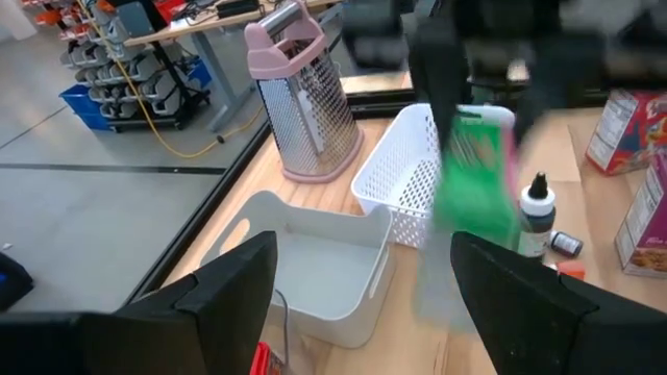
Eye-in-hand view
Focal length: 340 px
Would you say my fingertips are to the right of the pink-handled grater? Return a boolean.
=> true
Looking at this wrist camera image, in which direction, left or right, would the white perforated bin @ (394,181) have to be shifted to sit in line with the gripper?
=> left
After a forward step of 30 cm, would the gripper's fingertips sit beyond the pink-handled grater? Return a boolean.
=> false
